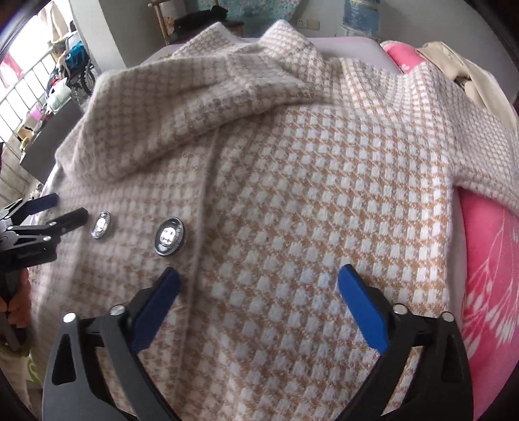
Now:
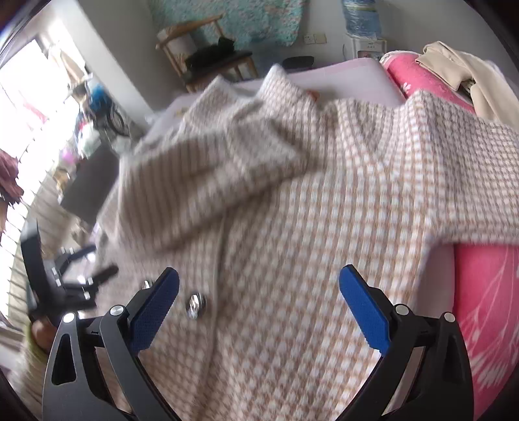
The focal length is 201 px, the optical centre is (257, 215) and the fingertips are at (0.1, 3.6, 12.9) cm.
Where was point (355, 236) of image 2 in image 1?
[376, 162]
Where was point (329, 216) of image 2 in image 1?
[345, 141]
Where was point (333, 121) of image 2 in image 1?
[338, 72]
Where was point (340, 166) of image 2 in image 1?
[348, 105]
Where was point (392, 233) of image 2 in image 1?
[413, 165]
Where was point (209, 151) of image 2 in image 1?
[206, 70]
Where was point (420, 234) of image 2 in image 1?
[440, 168]
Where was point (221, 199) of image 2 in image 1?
[218, 110]
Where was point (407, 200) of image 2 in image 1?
[422, 139]
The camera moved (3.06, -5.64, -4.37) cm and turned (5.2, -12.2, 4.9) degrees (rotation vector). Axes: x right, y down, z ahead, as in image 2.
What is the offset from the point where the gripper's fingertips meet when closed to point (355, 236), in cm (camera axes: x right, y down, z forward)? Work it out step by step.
Match in image 1: (376, 162)
Lens distortion: too large to triangulate
Depth ≈ 15.6 cm
Right of the camera ≈ 8.4 cm
Down from the camera ≈ 1.8 cm
Offset = (right, down, depth) − fingertips = (8.4, 1.8, 15.6) − (0.1, 3.6, 12.9) = (8.3, -1.8, 2.7) cm
Between the fingers? no
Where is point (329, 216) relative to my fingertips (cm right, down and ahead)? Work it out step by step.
Match in image 1: (345, 141)
Lens distortion: too large to triangulate
Depth ≈ 17.6 cm
Right of the camera ≈ 6.7 cm
Down from the camera ≈ 0.2 cm
Offset = (right, down, depth) − fingertips = (6.7, 0.2, 17.6) − (0.1, 3.6, 12.9) = (6.6, -3.4, 4.7) cm
Between the fingers? no
